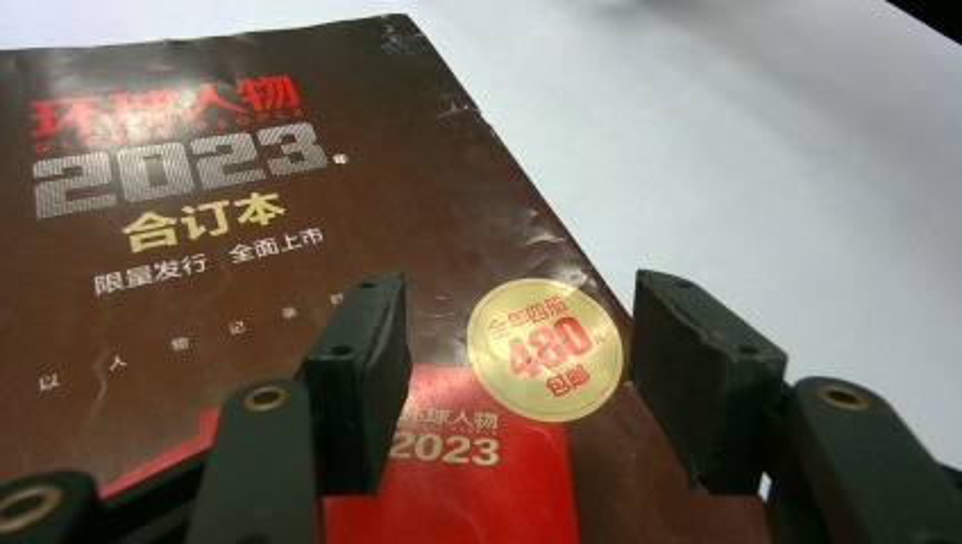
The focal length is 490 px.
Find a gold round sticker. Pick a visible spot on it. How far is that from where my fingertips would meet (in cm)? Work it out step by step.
Where the fingertips would meet: pixel (523, 304), depth: about 11.4 cm
Gold round sticker: pixel (545, 354), depth: about 13.5 cm
Ahead = object depth - fingertip depth = 13.5 - 11.4 = 2.1 cm
Right of the fingertips: about 0.8 cm
Down from the fingertips: about 1.5 cm
Total distance = sqrt(ahead^2 + right^2 + down^2) = sqrt(2.1^2 + 0.8^2 + 1.5^2) = 2.7 cm
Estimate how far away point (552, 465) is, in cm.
11.9
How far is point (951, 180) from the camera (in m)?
0.244
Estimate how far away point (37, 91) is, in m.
0.154
